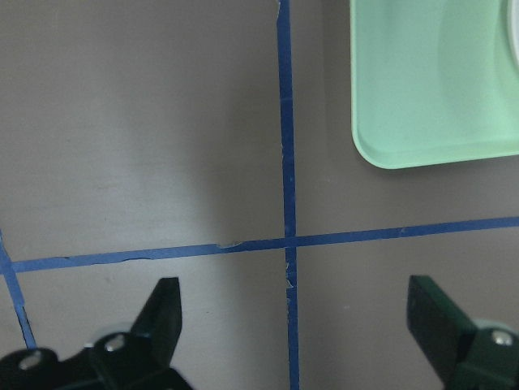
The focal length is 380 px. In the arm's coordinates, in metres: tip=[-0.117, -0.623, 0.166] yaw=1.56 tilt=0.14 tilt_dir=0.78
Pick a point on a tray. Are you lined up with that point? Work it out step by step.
Tray: pixel (435, 69)
Going straight down, the gripper lands at: (265, 183)
Offset right in the image: about 0.133 m
Offset up in the image: about 0.086 m
Image right, in the arm's axes = (cos(yaw), sin(yaw)) = (cos(1.56), sin(1.56)) = (0.011, 1.000)
Image up, in the arm's axes = (-sin(yaw), cos(yaw)) = (-1.000, 0.011)
Move = offset right * image right + offset up * image up = 0.133 * (0.011, 1.000) + 0.086 * (-1.000, 0.011) = (-0.085, 0.134) m
New position = tip + move = (-0.117, -0.623) + (-0.085, 0.134) = (-0.202, -0.489) m
Distance to move = sqrt((-0.085)^2 + 0.134^2) = 0.159 m
Lined up (within 0.02 m)? 0.159 >= 0.02, so no
